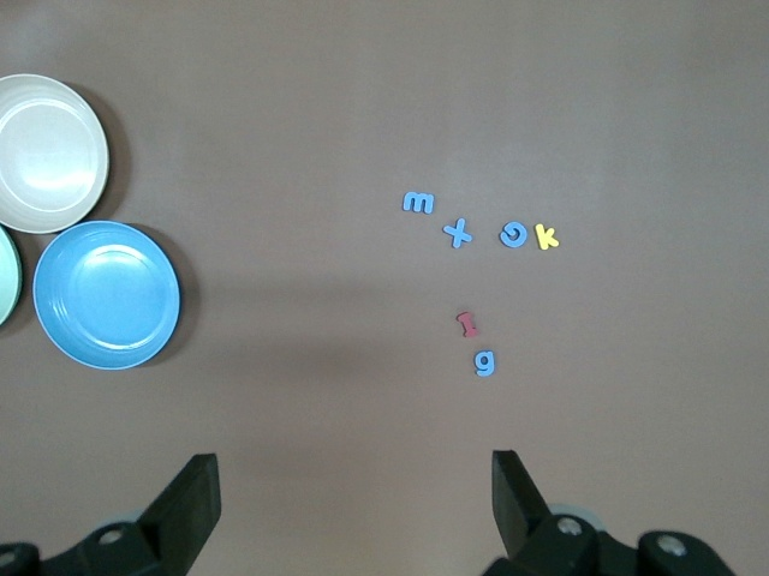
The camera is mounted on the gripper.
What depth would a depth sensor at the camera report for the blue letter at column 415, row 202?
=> 594 millimetres
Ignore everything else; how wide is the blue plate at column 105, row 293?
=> 198 millimetres
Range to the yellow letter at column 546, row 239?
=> 587 millimetres
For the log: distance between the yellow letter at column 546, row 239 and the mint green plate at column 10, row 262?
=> 716 millimetres
